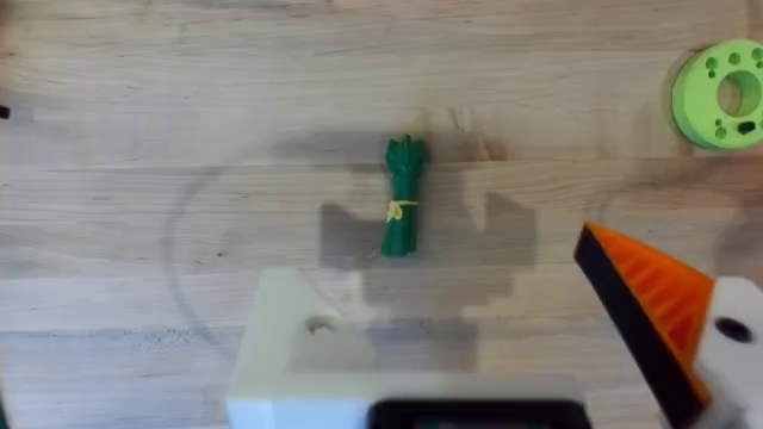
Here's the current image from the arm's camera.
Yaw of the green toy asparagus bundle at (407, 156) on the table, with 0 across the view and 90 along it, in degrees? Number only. 87
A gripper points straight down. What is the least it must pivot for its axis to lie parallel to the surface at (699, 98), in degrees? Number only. 86
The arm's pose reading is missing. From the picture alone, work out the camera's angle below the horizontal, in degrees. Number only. 85
